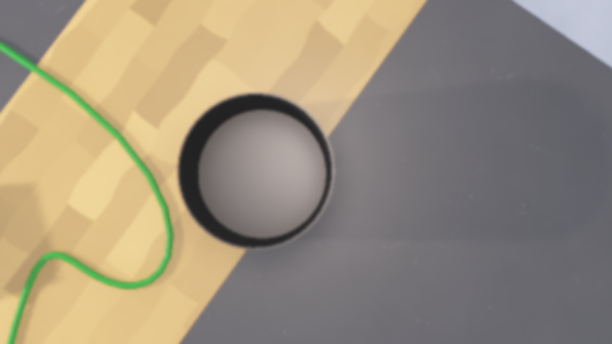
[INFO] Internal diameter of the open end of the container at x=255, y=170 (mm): 96 millimeters
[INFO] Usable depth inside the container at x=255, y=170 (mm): 90 millimeters
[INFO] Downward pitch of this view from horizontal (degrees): 88°
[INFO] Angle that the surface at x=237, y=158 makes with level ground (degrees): 0°
